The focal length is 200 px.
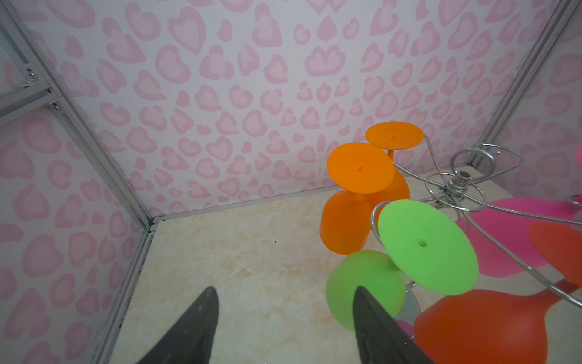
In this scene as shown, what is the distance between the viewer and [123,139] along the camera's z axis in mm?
527

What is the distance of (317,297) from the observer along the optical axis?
17.91 inches

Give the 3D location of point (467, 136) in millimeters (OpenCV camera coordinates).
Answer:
(644, -148, 708)

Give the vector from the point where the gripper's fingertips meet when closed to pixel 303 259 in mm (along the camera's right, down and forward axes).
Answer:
(54, 136, 429)

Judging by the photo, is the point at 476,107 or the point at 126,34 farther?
the point at 476,107

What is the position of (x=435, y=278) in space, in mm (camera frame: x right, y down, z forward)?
(108, 63, 143)

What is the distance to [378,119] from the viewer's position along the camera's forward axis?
0.62 metres

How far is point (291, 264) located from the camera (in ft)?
1.69

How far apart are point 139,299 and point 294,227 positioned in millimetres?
411

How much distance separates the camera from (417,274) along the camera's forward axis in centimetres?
14.3

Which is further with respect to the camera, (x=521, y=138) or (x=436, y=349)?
(x=521, y=138)

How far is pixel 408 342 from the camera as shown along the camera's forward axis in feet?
0.20

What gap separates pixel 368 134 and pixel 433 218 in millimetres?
168

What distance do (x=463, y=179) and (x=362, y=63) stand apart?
1.379ft

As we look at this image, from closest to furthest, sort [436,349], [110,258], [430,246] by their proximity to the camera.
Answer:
1. [430,246]
2. [436,349]
3. [110,258]

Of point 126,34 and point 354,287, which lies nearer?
point 354,287

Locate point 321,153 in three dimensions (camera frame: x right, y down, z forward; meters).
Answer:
(0.124, -0.085, 0.656)

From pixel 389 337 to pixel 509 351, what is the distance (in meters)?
0.19

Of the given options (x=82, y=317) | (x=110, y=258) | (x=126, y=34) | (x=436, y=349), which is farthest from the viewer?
(x=110, y=258)

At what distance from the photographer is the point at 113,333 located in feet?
1.46

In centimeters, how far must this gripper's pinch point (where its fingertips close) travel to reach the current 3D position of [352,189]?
15.4

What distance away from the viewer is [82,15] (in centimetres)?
38.3

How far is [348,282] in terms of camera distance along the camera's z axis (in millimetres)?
236

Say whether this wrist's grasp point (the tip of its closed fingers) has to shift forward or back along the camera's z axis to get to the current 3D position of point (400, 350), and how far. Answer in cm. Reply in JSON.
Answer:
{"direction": "back", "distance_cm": 3.5}

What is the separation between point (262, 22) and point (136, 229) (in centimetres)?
66.2

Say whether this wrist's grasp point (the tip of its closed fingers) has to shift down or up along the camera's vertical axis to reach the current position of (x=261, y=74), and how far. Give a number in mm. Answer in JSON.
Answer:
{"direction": "up", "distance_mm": 297}

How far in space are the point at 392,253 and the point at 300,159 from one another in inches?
20.28
